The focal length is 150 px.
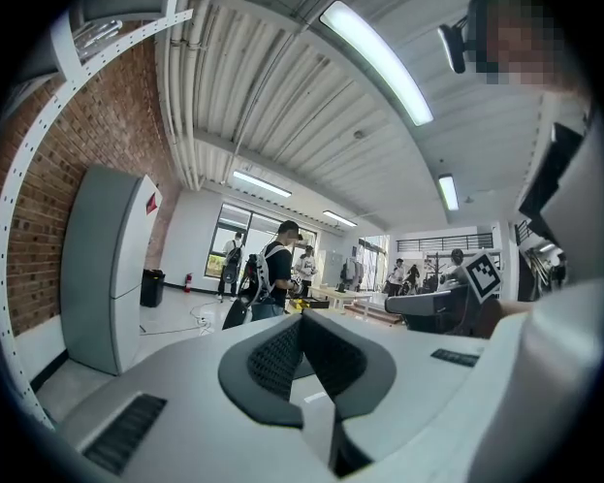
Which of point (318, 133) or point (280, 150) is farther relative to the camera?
point (280, 150)

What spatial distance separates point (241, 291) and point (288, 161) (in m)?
2.157

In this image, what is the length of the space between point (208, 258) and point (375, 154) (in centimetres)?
413.3

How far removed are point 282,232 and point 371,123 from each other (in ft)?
5.382

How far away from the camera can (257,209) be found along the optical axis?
13.747ft

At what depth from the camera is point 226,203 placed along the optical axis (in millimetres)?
3663

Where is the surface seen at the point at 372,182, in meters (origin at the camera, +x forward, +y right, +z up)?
(2.487, 1.324, 1.099)

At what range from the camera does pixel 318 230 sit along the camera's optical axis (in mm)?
4957

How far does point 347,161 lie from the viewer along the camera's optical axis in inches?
82.73

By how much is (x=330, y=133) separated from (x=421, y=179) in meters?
1.757

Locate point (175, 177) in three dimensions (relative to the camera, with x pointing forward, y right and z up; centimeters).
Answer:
(225.5, -251.8, 127.7)

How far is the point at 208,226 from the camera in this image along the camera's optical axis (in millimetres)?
3288

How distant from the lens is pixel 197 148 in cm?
205.2

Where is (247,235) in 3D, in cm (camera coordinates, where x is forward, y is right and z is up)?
(406.8, -156.3, 18.3)

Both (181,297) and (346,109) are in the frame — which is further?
(181,297)

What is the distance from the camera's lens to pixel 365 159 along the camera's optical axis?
1.969m

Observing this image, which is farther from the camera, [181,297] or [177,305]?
[181,297]

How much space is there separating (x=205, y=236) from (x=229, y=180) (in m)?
1.483

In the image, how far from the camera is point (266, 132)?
5.744ft

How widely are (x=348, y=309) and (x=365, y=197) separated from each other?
336.4 centimetres

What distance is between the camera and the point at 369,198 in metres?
3.033

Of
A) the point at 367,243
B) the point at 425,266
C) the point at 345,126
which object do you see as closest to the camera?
the point at 345,126

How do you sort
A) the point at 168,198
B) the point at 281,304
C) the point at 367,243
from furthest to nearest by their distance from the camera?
1. the point at 367,243
2. the point at 168,198
3. the point at 281,304
